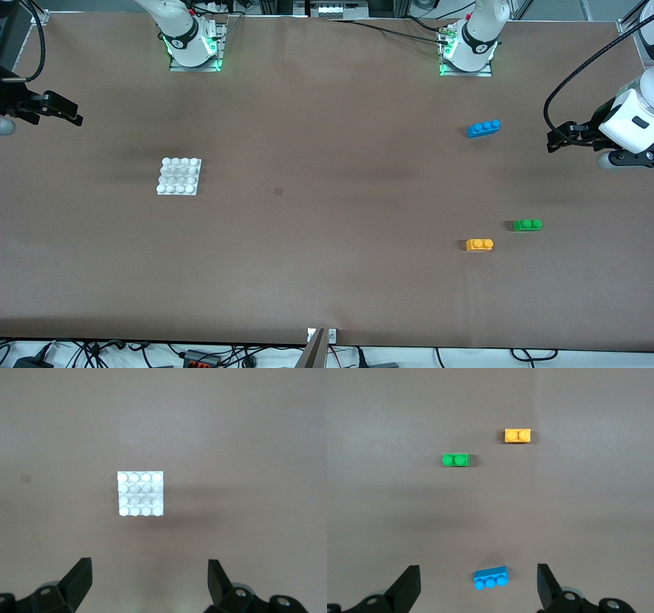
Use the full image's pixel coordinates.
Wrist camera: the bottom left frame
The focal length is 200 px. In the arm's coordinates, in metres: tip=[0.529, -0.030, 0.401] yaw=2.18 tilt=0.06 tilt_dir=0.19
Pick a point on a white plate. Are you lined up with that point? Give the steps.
White plate: pixel (140, 494)
Going straight down, the gripper lands at: (163, 488)
Gap right in the image ~ -0.062 m
Gap up in the image ~ -0.016 m
Image right, in the arm's axes = (cos(yaw), sin(yaw)) = (cos(2.18), sin(2.18)) = (-0.572, 0.820)
Image up, in the arm's axes = (-sin(yaw), cos(yaw)) = (-0.820, -0.572)
Move = gap right * image right + gap up * image up = -0.062 * (-0.572, 0.820) + (-0.016) * (-0.820, -0.572) = (0.049, -0.042) m
Goal = tip + move = (0.529, -0.030) + (0.049, -0.042) = (0.578, -0.072) m
Distance to move = sqrt(0.049**2 + (-0.042)**2) = 0.065 m
Lined up (within 0.02 m)? 0.065 >= 0.02, so no
